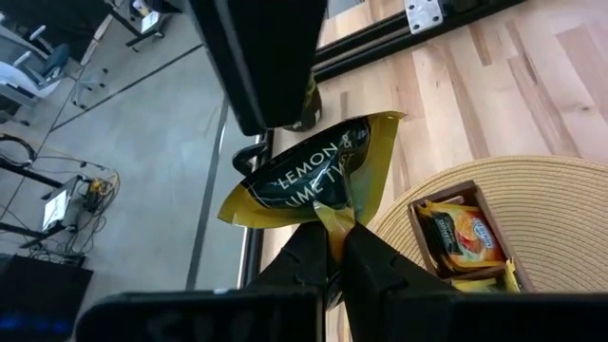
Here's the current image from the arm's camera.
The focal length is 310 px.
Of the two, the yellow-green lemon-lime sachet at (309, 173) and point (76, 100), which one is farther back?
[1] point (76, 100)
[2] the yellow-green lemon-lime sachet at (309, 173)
[1]
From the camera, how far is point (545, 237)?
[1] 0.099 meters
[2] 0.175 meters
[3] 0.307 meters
[3]
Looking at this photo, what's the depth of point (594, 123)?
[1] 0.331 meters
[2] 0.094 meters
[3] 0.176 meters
[1]
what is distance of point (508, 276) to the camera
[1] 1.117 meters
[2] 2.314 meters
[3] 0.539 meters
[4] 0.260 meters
[4]
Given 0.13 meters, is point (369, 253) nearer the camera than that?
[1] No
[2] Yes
[2]
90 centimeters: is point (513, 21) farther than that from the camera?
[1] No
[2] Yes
[1]
